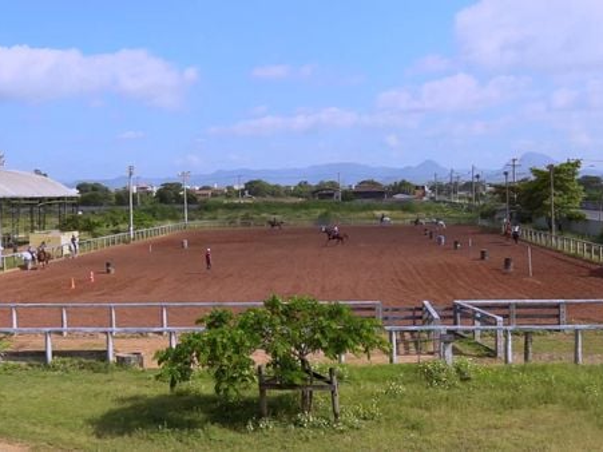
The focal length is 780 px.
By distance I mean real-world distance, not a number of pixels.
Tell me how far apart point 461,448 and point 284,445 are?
2.00 meters

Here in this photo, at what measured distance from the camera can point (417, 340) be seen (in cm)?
1568

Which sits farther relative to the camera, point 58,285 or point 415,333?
point 58,285

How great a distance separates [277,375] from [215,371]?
0.74m

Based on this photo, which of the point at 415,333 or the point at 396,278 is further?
the point at 396,278

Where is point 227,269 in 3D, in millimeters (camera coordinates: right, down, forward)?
(-3914, 2313, 41566)

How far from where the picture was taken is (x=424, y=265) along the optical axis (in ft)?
138

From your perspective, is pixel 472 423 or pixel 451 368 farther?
pixel 451 368

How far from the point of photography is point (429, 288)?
3165 centimetres

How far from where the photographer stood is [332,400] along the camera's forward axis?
10.1 meters

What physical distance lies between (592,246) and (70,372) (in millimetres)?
35250

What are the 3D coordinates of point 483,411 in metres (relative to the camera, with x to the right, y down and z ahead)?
(2.35, 2.40, 10.26)

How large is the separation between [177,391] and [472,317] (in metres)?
9.54

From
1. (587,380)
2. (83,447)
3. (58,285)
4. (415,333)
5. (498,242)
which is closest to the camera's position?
(83,447)

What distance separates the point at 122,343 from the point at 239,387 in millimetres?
8871

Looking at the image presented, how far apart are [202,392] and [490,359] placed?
5.96m

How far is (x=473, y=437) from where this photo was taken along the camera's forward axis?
30.1 ft

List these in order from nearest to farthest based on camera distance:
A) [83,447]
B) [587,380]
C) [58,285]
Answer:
[83,447] → [587,380] → [58,285]

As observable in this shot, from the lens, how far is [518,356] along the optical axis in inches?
593

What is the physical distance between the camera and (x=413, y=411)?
33.4ft

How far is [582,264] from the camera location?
134 ft

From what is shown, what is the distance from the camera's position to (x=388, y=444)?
29.5ft

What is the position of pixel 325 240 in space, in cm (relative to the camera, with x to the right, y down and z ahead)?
(206, 121, 6770)
